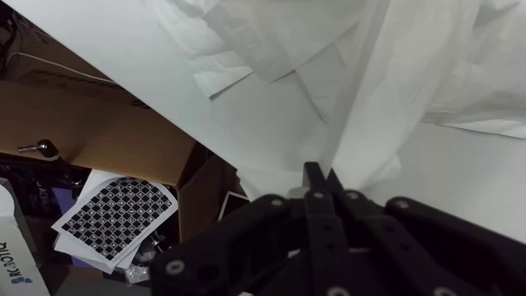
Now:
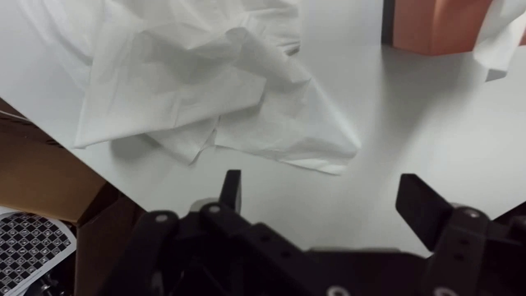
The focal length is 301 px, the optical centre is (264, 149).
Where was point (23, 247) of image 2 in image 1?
[131, 208]
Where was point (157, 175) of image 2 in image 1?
[277, 149]
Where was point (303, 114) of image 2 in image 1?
[495, 57]
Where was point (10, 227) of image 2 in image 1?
[118, 190]
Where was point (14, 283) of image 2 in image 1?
[129, 239]
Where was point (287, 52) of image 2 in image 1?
out of view
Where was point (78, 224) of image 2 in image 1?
[177, 187]
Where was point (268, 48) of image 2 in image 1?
out of view
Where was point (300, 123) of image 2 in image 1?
[487, 70]
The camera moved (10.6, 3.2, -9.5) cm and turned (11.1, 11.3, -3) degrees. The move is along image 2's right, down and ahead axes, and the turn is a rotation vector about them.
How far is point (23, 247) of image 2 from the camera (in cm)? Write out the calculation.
In image 1: (131, 208)
Lens distortion: small
Corrected for the turn = (131, 208) rotated by (-11.1, -11.3, 3) degrees = (35, 273)
Parallax in y = 273 - 247 = 26 px
Pixels from centre = 273 - 149 = 124 px
Depth = (focal length * move down - pixels from centre * move ahead) / parallax = (301 * 3.2 - 124 * (-9.5)) / 26 = (963.2 - (-1178)) / 26 = 2141.2 / 26 = 82.4 cm
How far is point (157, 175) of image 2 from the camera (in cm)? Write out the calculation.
In image 1: (277, 149)
Lens distortion: small
Corrected for the turn = (277, 149) rotated by (-11.1, -11.3, 3) degrees = (215, 208)
Parallax in x = 215 - 157 = 58 px
Pixels from centre = 215 - 264 = -49 px
Depth = (focal length * move right - pixels from centre * move ahead) / parallax = (301 * 10.6 - (-49) * (-9.5)) / 58 = (3190.6 - 465.5) / 58 = 2725.1 / 58 = 47.0 cm
